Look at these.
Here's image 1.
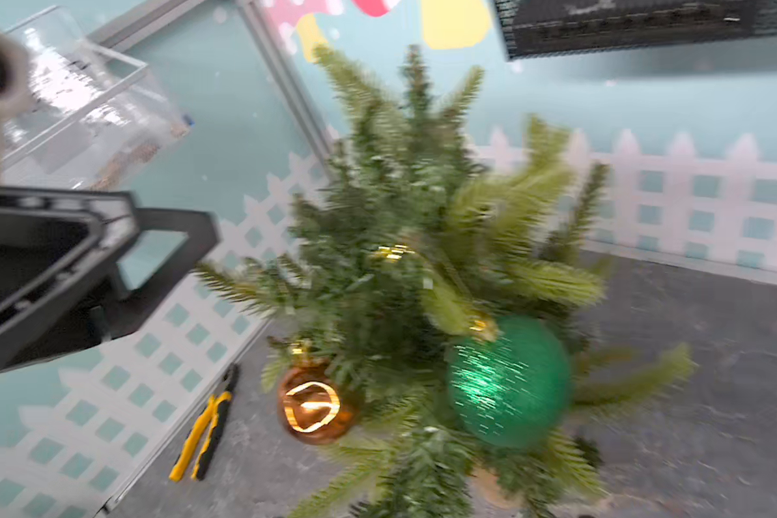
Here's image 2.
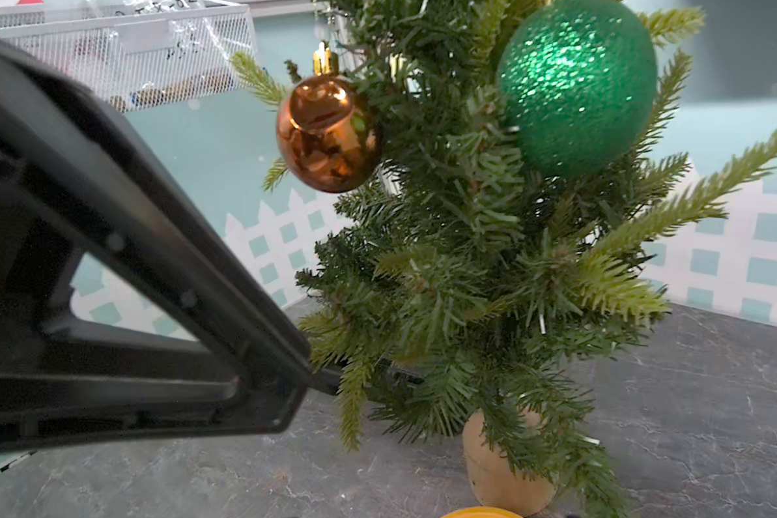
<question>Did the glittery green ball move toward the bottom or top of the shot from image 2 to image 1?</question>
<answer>Bottom</answer>
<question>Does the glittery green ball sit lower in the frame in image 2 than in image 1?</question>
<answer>No</answer>
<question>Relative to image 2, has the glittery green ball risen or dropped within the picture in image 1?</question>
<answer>Dropped</answer>
